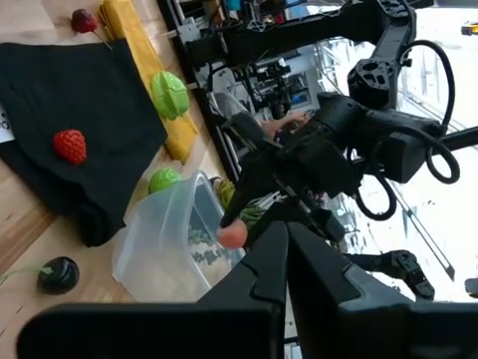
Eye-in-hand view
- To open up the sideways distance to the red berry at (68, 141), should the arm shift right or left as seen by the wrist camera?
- right
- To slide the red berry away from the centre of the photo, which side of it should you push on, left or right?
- right
